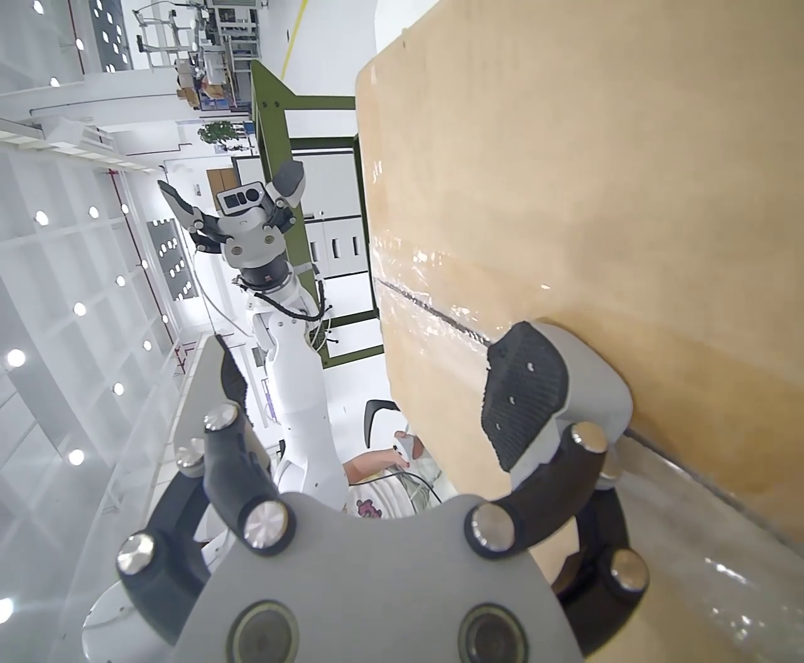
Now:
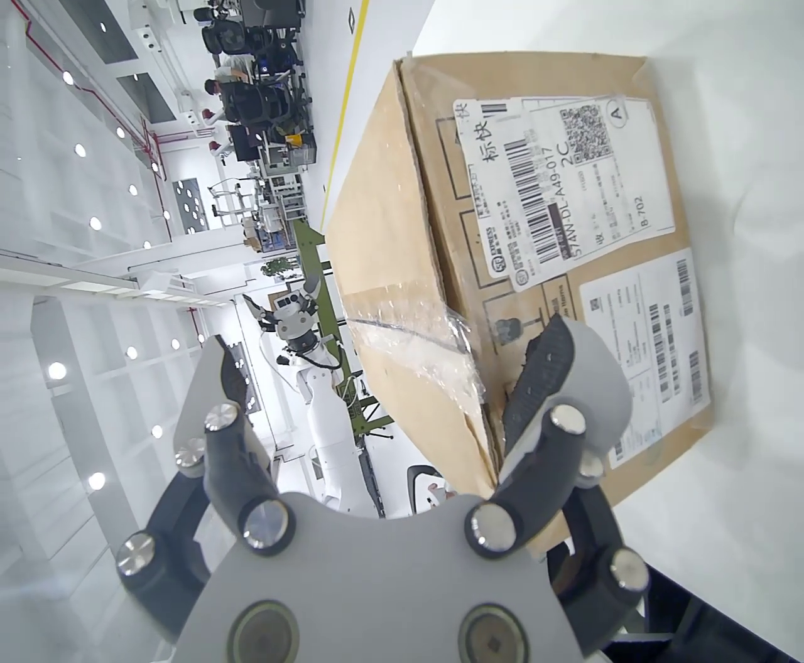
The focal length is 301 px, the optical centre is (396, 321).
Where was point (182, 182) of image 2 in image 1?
[101, 1]
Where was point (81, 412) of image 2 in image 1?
out of view
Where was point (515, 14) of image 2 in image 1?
out of view
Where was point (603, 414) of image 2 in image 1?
moved
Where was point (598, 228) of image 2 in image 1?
out of view
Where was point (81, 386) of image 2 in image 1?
out of view
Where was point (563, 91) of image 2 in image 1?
out of view
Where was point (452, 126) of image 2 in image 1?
out of view
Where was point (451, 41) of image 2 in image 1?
out of view
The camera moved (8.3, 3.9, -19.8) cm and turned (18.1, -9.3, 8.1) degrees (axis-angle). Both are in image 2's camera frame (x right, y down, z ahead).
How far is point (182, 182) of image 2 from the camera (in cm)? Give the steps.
In image 1: (101, 1)
Lens distortion: too large to triangulate
Depth ~ 582.8 cm
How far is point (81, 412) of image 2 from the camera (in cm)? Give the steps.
In image 1: out of view, so can't triangulate
Depth ~ 372.4 cm
